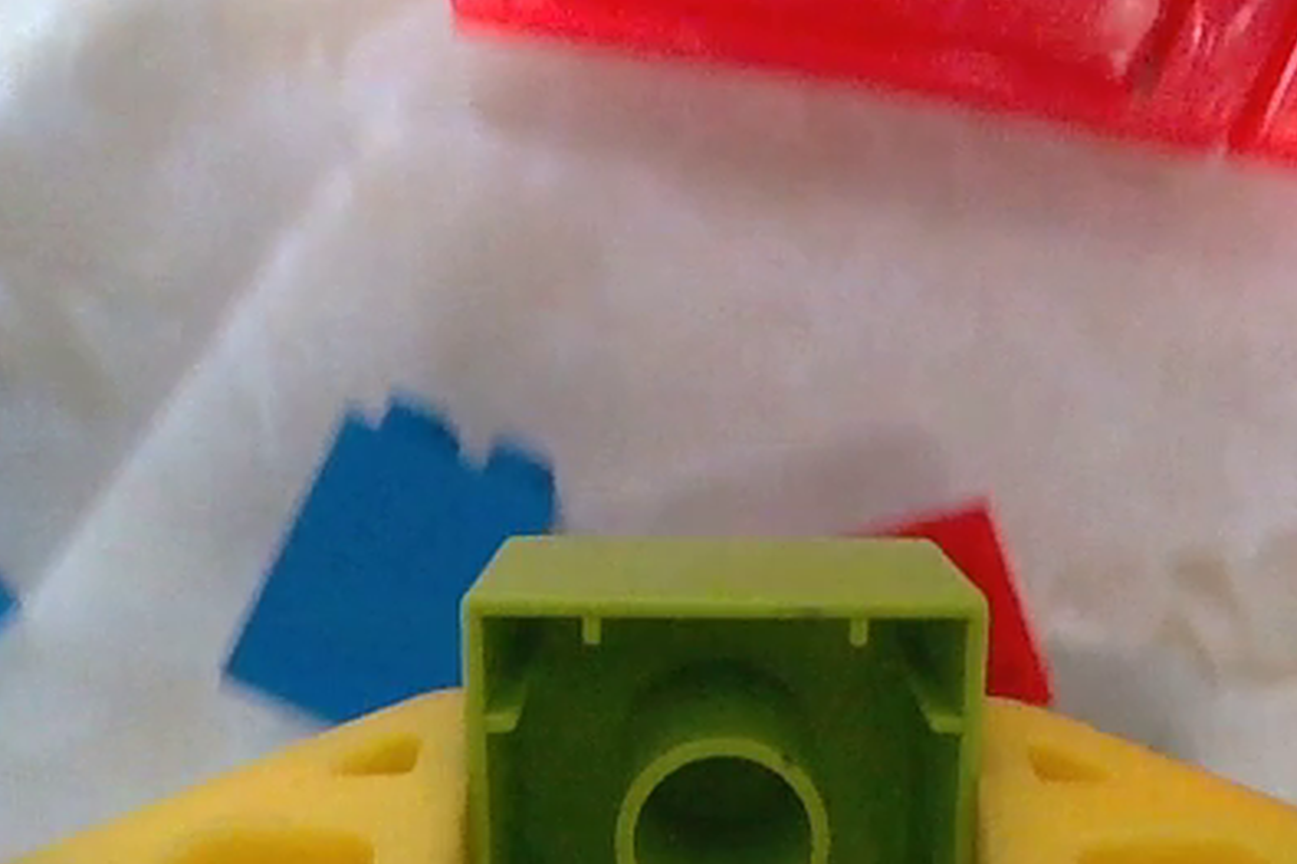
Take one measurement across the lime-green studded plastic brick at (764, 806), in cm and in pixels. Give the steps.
Real size: about 2.9 cm
Edge pixels: (471, 806), (970, 806)
Apparent size = 970 - 471 = 499 px
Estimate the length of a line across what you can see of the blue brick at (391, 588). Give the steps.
Real size: about 3.9 cm
Edge pixels: (326, 720), (461, 450)
Apparent size = sqrt((461 - 326)^2 + (720 - 450)^2) = 302 px
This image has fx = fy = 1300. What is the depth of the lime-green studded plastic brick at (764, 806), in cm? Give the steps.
Distance = focal length * real size / apparent size = 1300 * 2.9 / 499 = 7.6 cm
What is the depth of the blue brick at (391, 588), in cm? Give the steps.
Distance = focal length * real size / apparent size = 1300 * 3.9 / 302 = 16.8 cm
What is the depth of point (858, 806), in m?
0.088
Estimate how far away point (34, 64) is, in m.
0.214
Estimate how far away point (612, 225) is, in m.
0.216
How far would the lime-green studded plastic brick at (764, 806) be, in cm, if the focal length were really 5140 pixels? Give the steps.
Distance = focal length * real size / apparent size = 5140 * 2.9 / 499 = 29.9 cm
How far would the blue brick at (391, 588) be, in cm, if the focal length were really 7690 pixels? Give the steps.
Distance = focal length * real size / apparent size = 7690 * 3.9 / 302 = 99.3 cm
